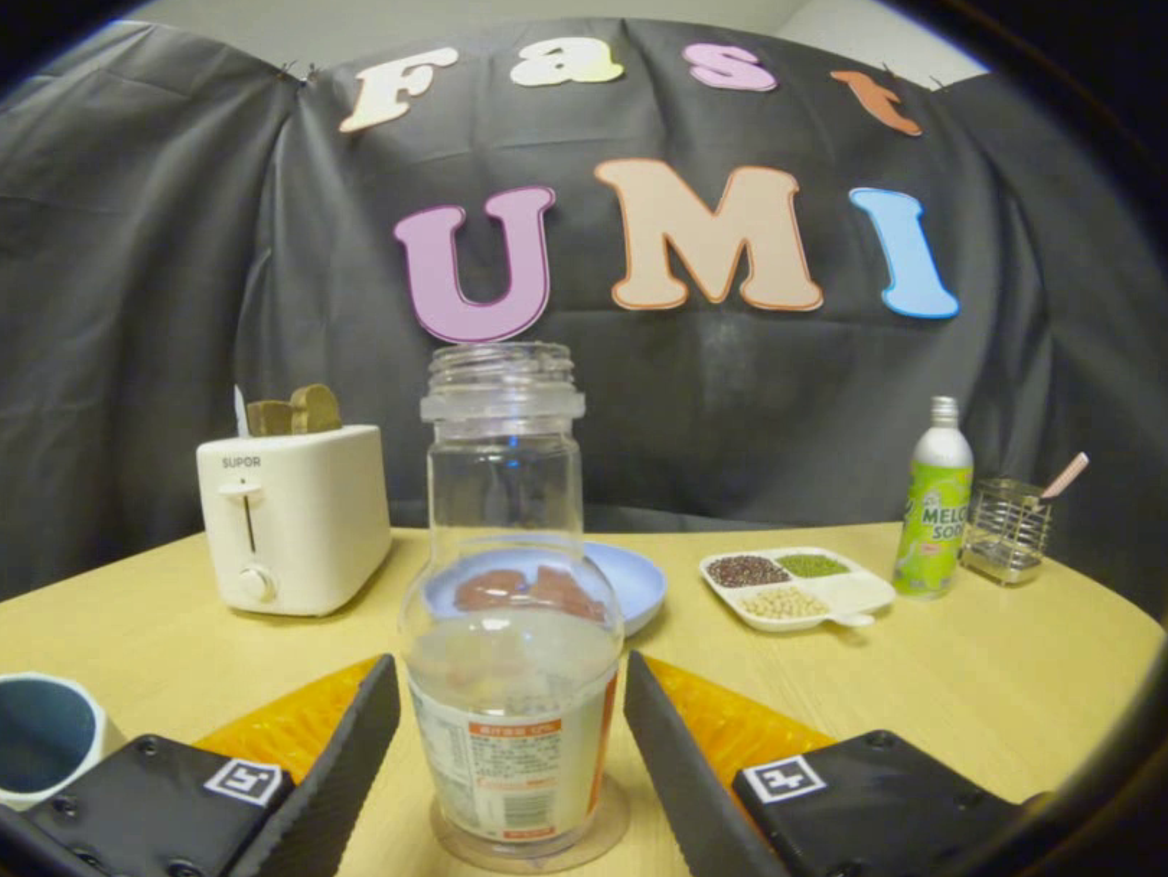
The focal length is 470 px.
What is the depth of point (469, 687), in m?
0.104
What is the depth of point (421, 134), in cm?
73.2
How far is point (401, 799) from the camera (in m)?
0.158
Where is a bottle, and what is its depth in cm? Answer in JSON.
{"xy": [511, 622], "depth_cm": 10.8}
